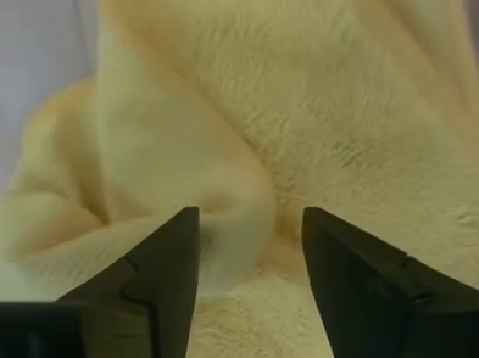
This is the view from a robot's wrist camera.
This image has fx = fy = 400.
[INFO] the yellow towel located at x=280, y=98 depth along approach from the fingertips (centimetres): 1.7
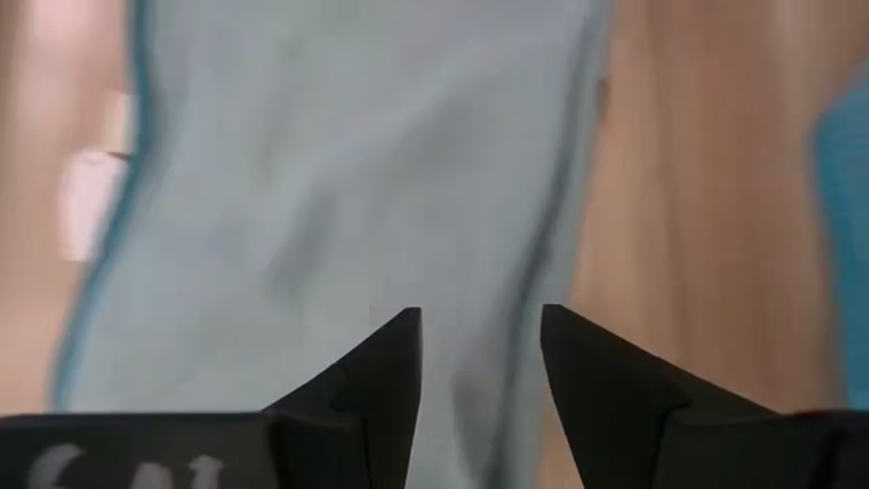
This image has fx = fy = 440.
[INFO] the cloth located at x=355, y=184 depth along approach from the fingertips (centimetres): 5.9
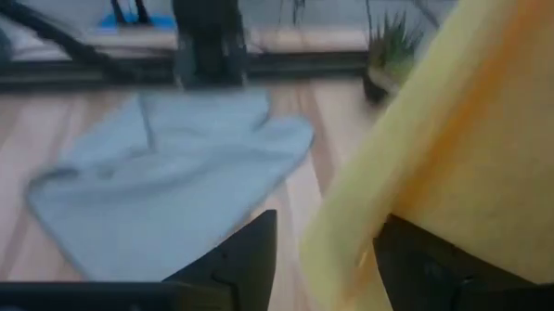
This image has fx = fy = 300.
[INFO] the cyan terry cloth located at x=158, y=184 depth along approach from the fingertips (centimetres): 26.7
